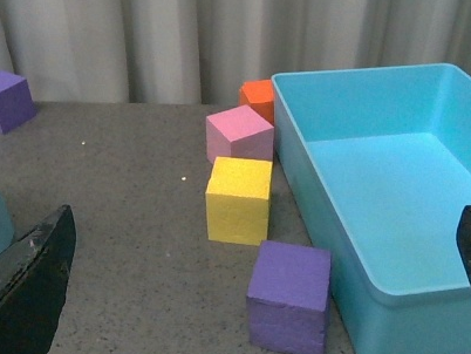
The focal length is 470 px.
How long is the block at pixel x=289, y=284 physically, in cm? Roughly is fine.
8
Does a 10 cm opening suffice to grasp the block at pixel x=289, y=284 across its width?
Yes
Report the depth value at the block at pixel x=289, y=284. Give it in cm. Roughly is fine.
35
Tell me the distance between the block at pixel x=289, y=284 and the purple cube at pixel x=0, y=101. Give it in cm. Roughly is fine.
47
